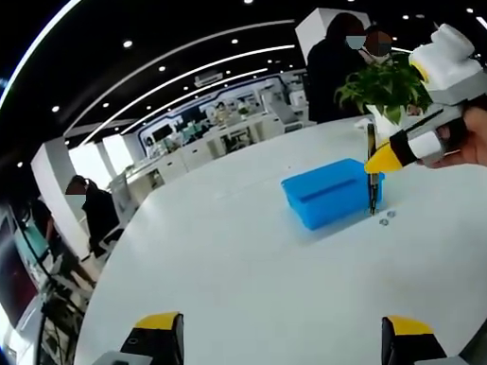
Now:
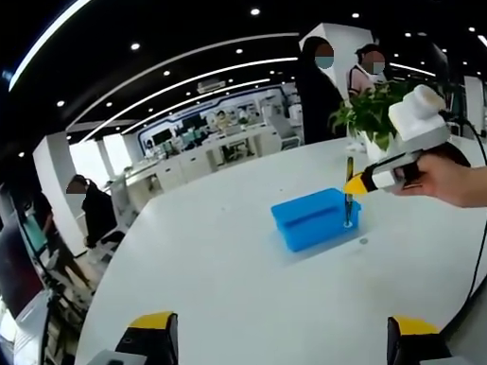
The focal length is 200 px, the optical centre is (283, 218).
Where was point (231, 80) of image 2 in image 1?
[228, 72]
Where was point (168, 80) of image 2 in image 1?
[165, 76]
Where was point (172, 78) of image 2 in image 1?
[168, 74]
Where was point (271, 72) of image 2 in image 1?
[269, 61]
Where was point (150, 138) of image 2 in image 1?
[150, 135]
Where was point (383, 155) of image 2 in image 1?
[397, 127]
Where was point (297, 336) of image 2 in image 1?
[327, 331]
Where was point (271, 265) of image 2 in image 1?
[287, 246]
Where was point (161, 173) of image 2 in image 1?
[162, 168]
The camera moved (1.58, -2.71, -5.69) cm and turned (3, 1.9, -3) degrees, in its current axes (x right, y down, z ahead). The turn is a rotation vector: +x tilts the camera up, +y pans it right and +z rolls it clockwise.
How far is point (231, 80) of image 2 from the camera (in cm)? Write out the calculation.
In image 1: (228, 72)
Lens distortion: too large to triangulate
Estimated depth ≈ 423.3 cm
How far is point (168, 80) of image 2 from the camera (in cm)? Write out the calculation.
In image 1: (165, 76)
Lens distortion: too large to triangulate
Estimated depth ≈ 301.0 cm
